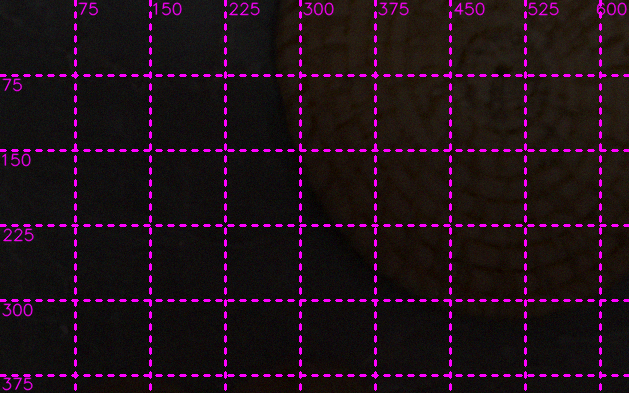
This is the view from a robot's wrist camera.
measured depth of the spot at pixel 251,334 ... 117 mm
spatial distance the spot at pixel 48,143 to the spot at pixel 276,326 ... 61 mm
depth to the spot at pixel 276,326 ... 120 mm
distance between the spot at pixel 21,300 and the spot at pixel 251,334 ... 49 mm
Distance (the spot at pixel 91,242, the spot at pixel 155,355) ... 26 mm
